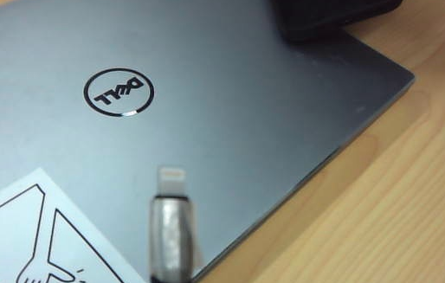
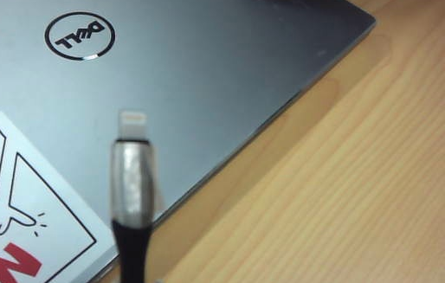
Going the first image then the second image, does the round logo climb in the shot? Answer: yes
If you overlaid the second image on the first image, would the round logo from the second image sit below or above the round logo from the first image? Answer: above
